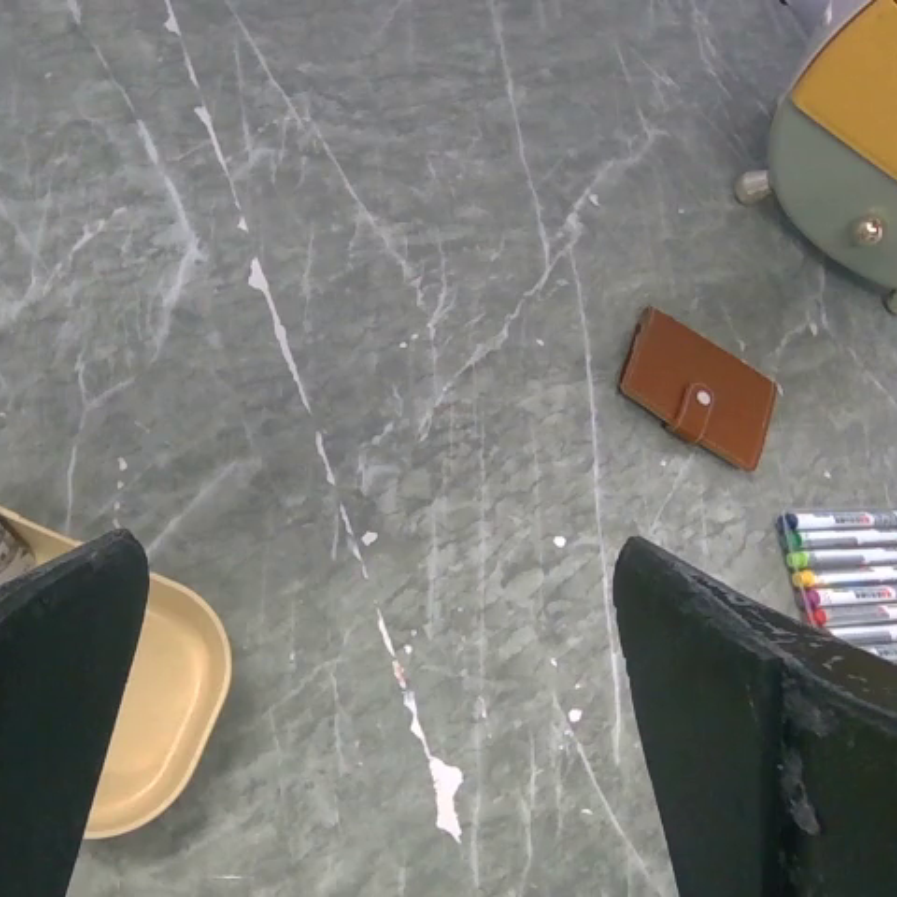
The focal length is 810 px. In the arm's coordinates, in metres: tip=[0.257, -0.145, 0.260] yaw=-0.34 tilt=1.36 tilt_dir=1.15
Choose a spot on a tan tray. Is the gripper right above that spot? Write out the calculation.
Tan tray: pixel (161, 692)
Where the gripper would land: (223, 712)
Error right in the image ≈ -0.024 m
Error up in the image ≈ 0.012 m
Image right, in the arm's axes = (cos(yaw), sin(yaw)) = (cos(-0.34), sin(-0.34)) = (0.943, -0.333)
Image up, in the arm's axes = (-sin(yaw), cos(yaw)) = (0.333, 0.943)
Move = error right × image right + error up × image up = -0.024 × (0.943, -0.333) + 0.012 × (0.333, 0.943) = (-0.019, 0.019) m
Goal = tip + move = (0.257, -0.145) + (-0.019, 0.019) = (0.238, -0.126) m
Distance to move = √((-0.019)² + 0.019²) = 0.027 m
Lined up (within 0.02 m)? 0.027 ≥ 0.02, so no
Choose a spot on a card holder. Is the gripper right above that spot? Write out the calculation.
Card holder: pixel (697, 387)
Where the gripper would land: (223, 712)
Error right in the image ≈ 0.279 m
Error up in the image ≈ 0.218 m
Image right, in the arm's axes = (cos(yaw), sin(yaw)) = (cos(-0.34), sin(-0.34)) = (0.943, -0.333)
Image up, in the arm's axes = (-sin(yaw), cos(yaw)) = (0.333, 0.943)
Move = error right × image right + error up × image up = 0.279 × (0.943, -0.333) + 0.218 × (0.333, 0.943) = (0.336, 0.113) m
Goal = tip + move = (0.257, -0.145) + (0.336, 0.113) = (0.593, -0.032) m
Distance to move = √(0.336² + 0.113²) = 0.354 m
Lined up (within 0.02 m)? 0.354 ≥ 0.02, so no
